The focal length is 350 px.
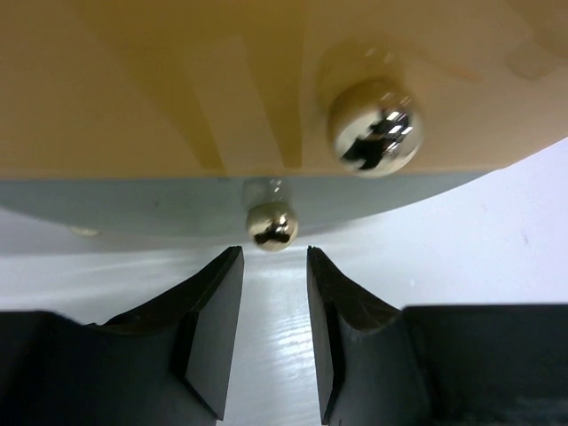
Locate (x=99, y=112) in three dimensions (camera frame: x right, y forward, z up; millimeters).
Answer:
(-40, 74, 22)

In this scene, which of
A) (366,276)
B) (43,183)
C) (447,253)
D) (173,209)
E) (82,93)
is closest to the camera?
(82,93)

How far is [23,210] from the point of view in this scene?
0.108 m

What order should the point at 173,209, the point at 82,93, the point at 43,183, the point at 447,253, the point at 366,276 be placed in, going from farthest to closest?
the point at 447,253 > the point at 366,276 > the point at 173,209 > the point at 43,183 > the point at 82,93

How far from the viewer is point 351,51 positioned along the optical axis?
2.76 inches

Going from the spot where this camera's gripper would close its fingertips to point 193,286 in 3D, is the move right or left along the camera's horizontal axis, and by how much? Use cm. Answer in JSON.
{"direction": "left", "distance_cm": 2.0}

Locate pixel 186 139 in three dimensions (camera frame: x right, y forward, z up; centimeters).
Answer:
(-2.5, 8.8, 1.9)

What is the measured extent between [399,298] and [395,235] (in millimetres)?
45

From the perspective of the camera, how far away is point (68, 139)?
80 mm

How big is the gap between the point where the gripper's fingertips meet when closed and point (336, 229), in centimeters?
9.5

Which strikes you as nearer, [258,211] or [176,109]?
[176,109]

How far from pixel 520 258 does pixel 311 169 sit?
0.833ft

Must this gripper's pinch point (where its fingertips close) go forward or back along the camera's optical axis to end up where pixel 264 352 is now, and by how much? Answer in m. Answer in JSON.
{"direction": "forward", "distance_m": 0.040}

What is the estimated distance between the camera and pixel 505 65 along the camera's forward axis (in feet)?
0.272

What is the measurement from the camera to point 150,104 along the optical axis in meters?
0.074

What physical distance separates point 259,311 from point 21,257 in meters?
0.122

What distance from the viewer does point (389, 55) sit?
7.3 cm

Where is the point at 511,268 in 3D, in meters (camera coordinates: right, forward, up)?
(0.179, 0.275, -0.044)

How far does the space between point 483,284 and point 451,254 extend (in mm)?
33

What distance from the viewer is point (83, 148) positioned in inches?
3.30

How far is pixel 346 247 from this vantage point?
0.232 m

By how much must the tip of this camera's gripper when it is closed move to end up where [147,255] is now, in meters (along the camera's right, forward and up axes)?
(-0.069, 0.039, -0.004)

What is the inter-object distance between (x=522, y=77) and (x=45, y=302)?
207 mm

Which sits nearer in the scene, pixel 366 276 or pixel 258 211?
pixel 258 211

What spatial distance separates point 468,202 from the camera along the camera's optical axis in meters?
0.287

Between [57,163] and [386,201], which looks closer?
[57,163]
